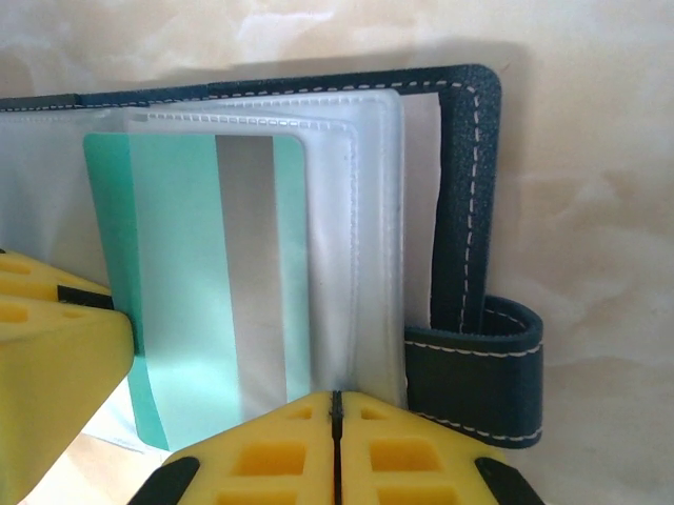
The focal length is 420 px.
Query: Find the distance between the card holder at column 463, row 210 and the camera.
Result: 74 millimeters, roughly.
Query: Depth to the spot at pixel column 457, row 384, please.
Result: The camera is 74 millimeters from the spot at pixel column 457, row 384.
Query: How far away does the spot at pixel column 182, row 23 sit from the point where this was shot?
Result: Depth: 93 millimeters.
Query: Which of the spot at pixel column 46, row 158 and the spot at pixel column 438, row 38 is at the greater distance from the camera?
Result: The spot at pixel column 46, row 158 sits farther back.
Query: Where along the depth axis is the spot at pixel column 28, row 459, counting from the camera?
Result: Looks like 76 millimeters.
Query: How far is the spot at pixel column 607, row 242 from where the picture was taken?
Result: Roughly 71 millimeters.
